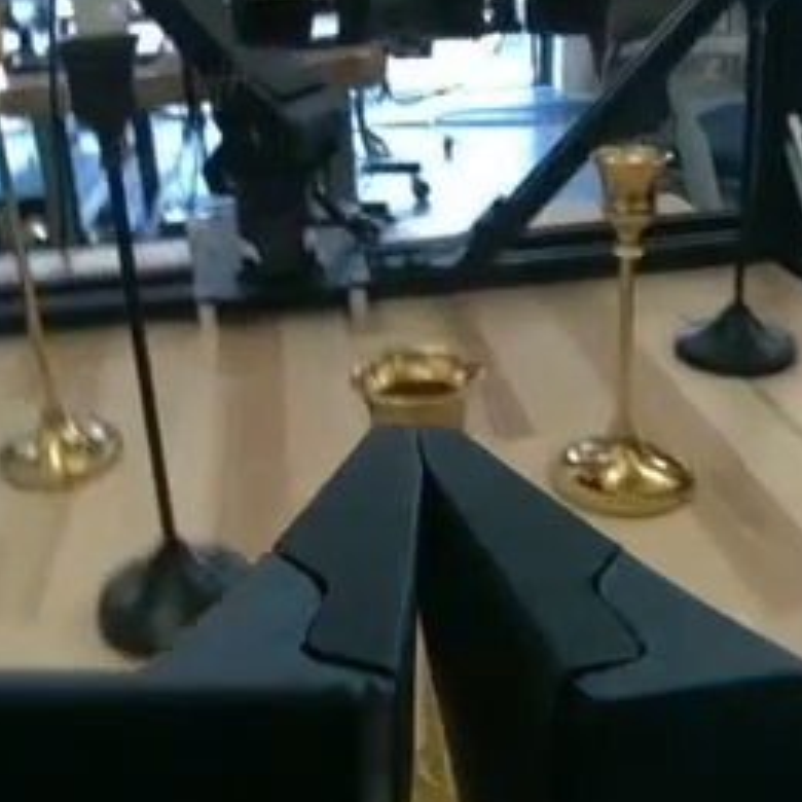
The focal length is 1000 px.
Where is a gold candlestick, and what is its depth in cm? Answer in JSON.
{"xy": [63, 451], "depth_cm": 55.7}
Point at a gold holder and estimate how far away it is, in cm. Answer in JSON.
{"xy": [618, 476], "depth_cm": 48.6}
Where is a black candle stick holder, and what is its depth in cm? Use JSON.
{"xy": [168, 584], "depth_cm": 42.2}
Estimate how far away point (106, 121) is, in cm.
36.3
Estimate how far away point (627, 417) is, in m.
0.49
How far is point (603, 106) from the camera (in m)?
0.72
